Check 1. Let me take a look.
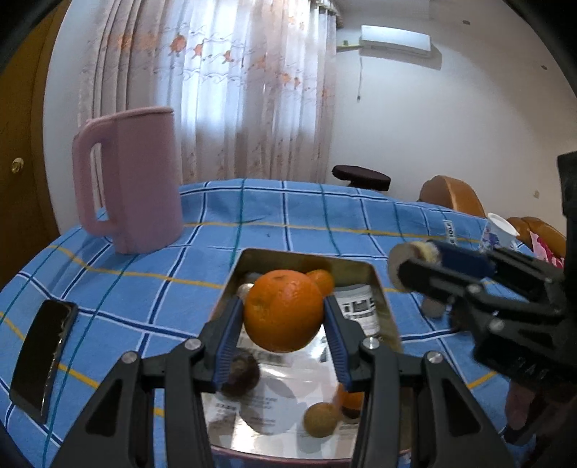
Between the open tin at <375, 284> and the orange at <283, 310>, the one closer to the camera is the orange.
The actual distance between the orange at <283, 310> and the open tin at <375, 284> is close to 0.152 m.
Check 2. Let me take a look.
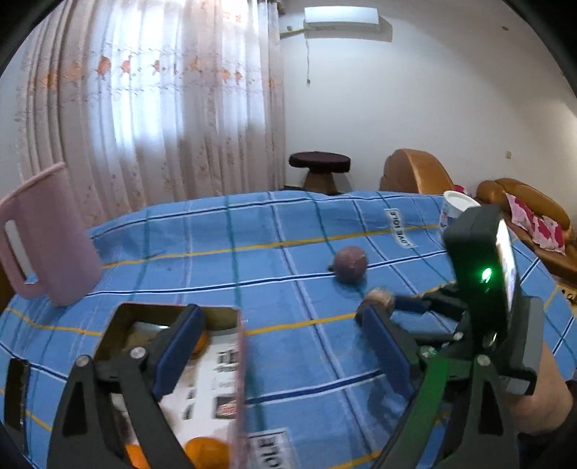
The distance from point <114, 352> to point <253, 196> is 0.334 m.
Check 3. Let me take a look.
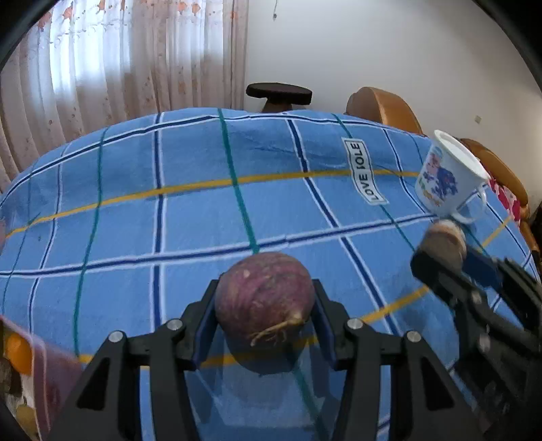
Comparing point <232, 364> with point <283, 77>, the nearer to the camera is point <232, 364>.
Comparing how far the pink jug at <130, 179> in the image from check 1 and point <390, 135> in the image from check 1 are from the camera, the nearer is the pink jug at <130, 179> in the image from check 1.
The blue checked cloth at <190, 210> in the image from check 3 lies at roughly 0.178 m from the camera.
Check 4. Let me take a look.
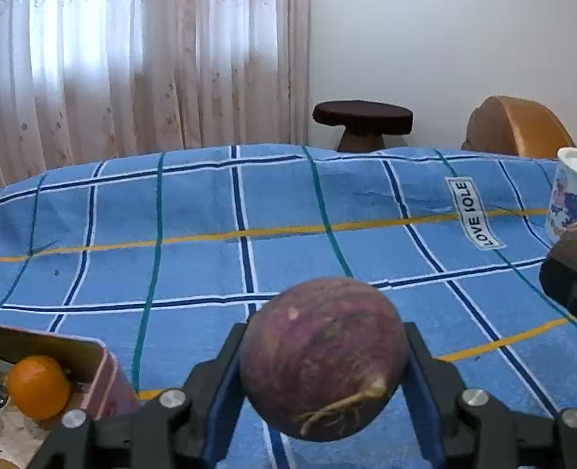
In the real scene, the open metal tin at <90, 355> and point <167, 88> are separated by 1.272 m, point to point.
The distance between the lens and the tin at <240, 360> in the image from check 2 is 0.151 m.
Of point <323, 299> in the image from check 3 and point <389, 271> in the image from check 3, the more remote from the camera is point <389, 271> in the image from check 3.
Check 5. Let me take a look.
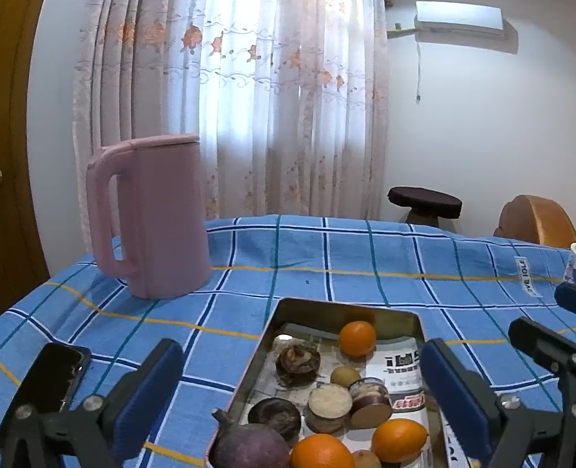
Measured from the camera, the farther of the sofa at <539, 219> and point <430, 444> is the sofa at <539, 219>.
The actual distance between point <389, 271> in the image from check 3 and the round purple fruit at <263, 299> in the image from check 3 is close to 0.129 m.
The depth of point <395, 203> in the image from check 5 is 2.054 m.
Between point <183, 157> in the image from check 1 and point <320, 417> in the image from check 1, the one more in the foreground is point <320, 417> in the image from check 1.
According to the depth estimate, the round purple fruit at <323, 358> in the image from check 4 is 0.076 m from the camera.
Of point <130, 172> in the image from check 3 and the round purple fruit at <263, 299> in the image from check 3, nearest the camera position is the round purple fruit at <263, 299> in the image from check 3.
